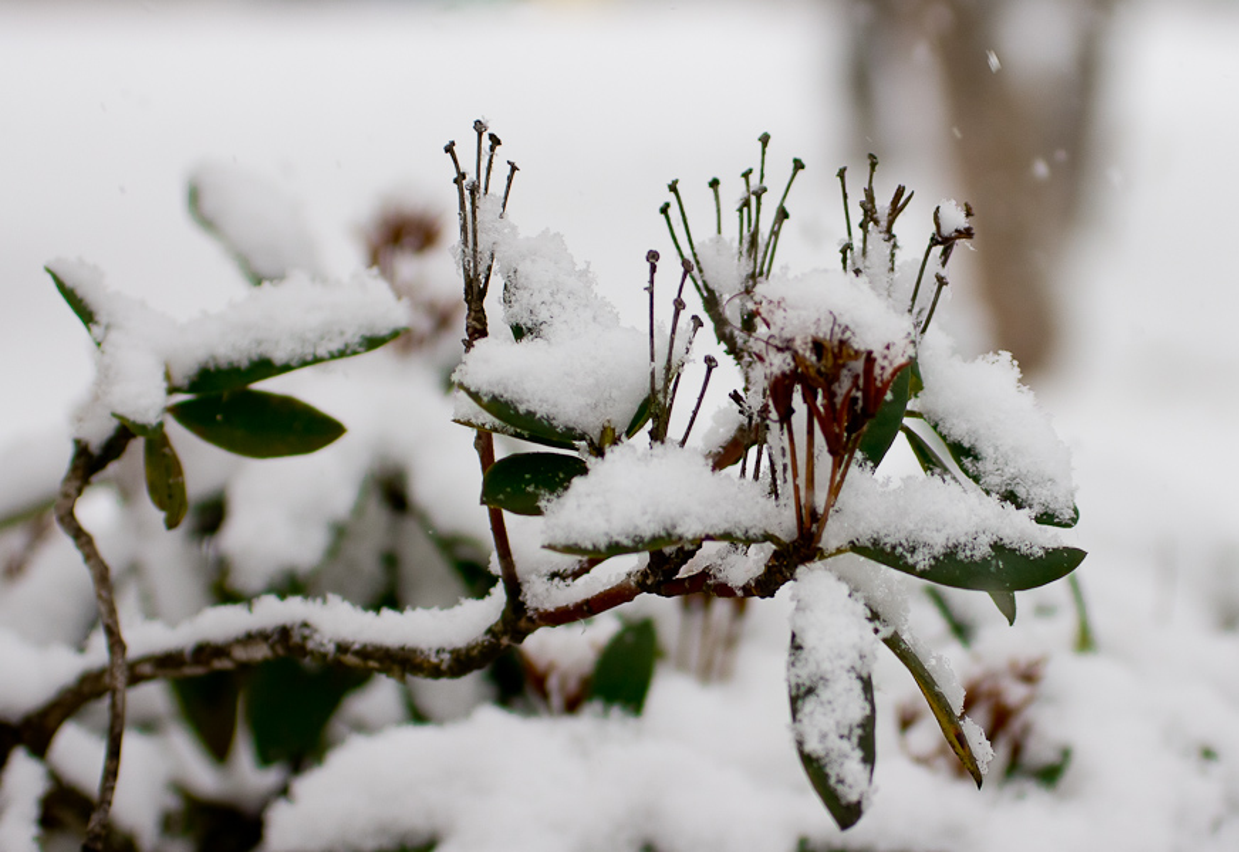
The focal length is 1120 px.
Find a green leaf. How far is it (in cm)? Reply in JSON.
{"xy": [985, 570], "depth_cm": 35.2}
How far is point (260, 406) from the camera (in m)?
0.470
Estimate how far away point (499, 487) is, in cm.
36.8
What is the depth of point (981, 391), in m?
0.407
